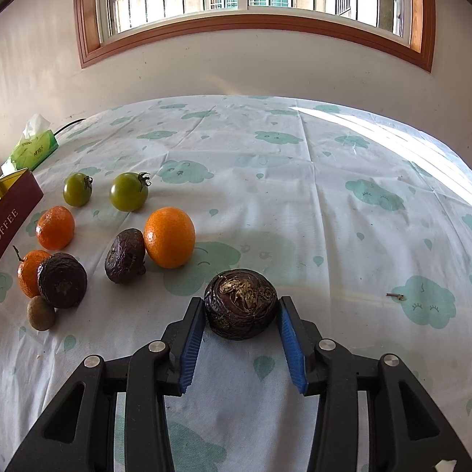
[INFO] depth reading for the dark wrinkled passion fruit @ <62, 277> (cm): 11.3
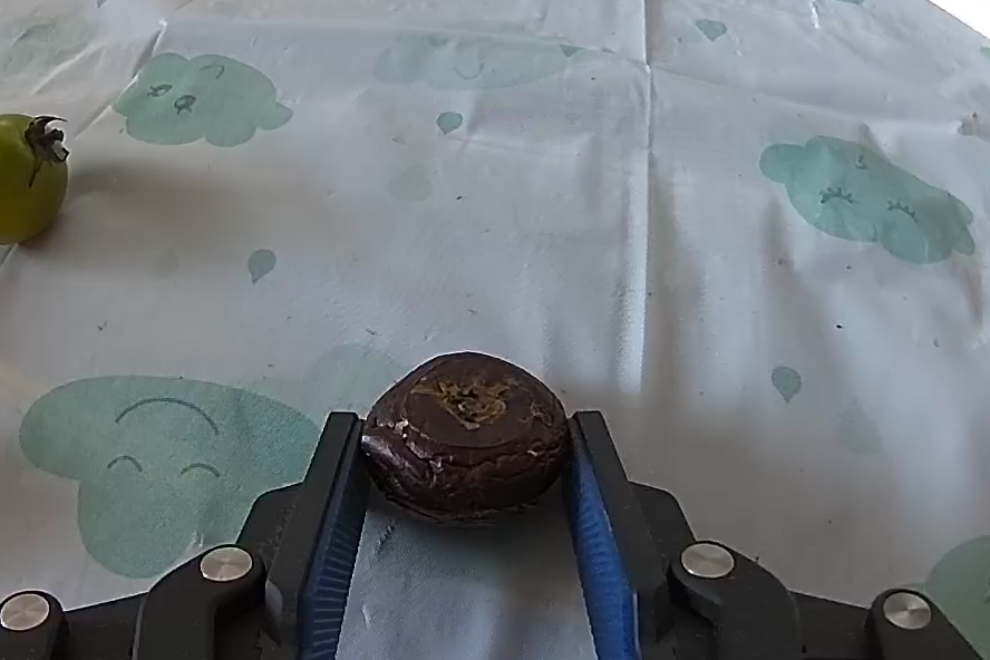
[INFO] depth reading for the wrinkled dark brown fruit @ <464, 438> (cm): 10.7
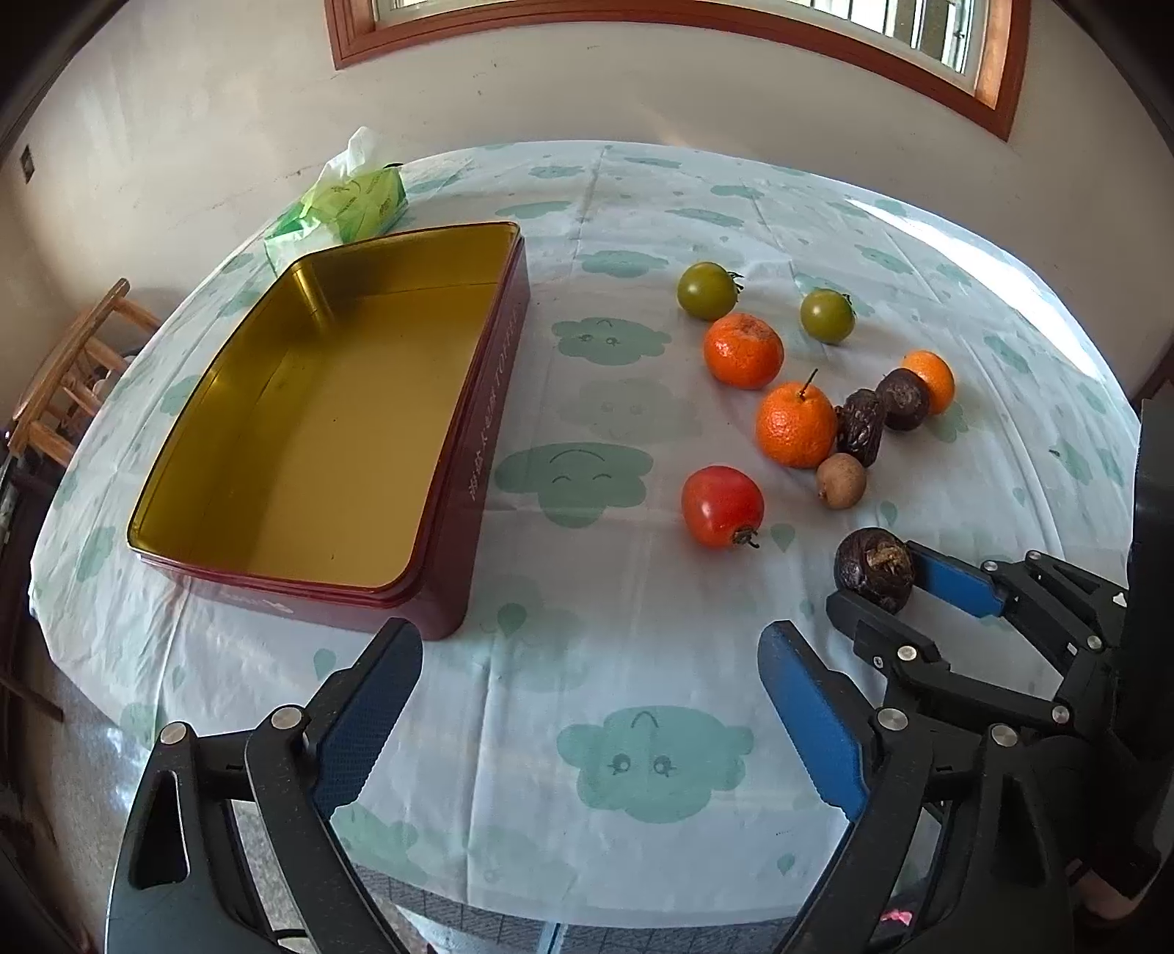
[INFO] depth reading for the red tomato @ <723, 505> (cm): 16.3
